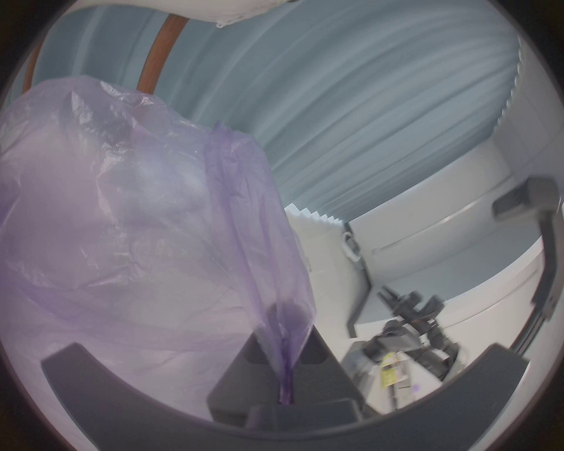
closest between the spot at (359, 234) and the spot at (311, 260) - the spot at (311, 260)
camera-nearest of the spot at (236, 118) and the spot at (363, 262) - the spot at (236, 118)
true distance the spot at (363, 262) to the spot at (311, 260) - 1.28 m
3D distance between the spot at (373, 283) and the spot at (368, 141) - 2.02 m
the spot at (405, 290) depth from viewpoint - 1.33 m
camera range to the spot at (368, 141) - 0.73 m
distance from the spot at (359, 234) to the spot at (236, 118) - 2.18 m
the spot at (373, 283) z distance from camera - 1.97 m
